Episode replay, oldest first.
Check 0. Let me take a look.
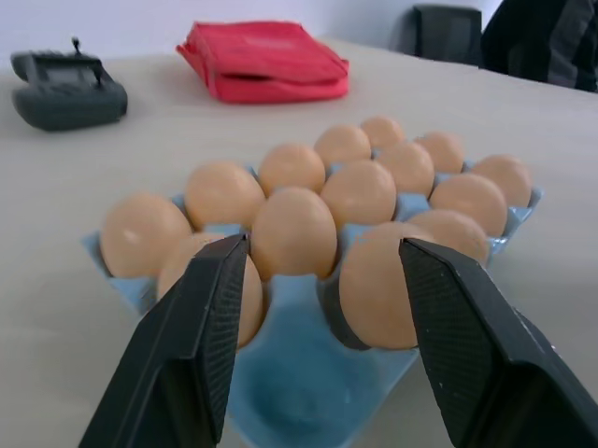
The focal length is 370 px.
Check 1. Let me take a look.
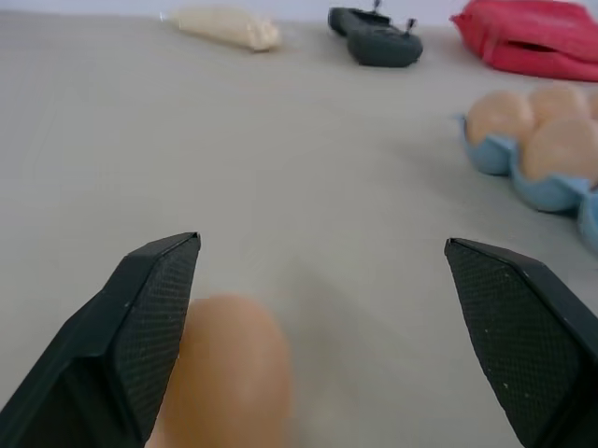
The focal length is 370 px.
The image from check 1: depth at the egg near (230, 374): 89 mm
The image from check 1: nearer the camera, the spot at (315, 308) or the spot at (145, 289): the spot at (145, 289)
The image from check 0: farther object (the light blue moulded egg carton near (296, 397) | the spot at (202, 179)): the spot at (202, 179)
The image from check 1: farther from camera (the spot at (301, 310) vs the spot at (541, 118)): the spot at (541, 118)
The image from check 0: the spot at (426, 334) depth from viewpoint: 86 mm
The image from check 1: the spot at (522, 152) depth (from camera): 210 mm
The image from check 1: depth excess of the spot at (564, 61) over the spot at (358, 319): 324 mm
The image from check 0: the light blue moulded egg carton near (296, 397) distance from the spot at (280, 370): 10 mm
